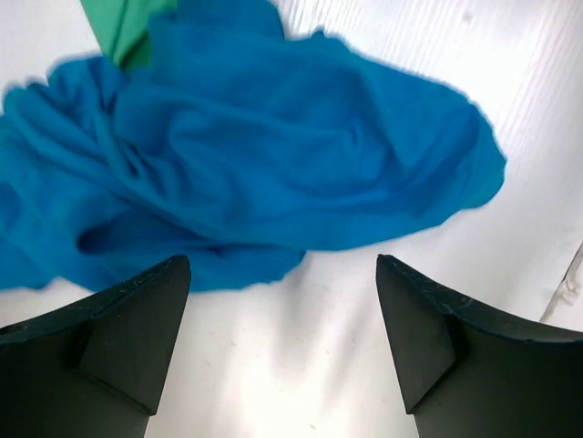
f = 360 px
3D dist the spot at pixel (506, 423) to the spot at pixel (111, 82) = 25.4 cm
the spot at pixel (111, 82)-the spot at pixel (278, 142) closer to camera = the spot at pixel (278, 142)
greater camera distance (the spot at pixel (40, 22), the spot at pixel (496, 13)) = the spot at pixel (40, 22)
